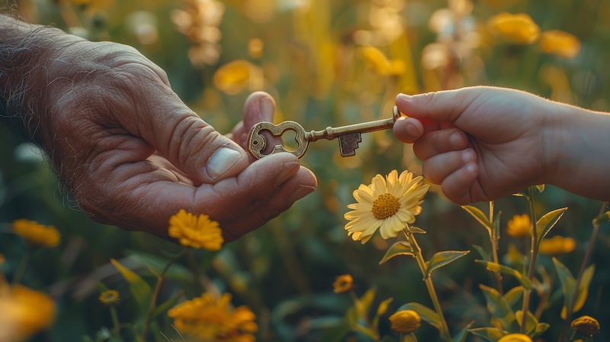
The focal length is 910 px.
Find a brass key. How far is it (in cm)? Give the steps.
Pixel: (310, 137)
Edges: (248, 143), (393, 126)
Size in the image = sqrt((393 - 248)**2 + (143 - 126)**2) = 146 px
Physical size ~ 7.0 cm
Distance from the camera = focal length * physical size / size in the image = 910 * 7.0 / 146 = 43.6 cm
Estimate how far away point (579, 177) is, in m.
0.419
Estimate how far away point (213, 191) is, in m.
0.421
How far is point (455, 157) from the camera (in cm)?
42.2
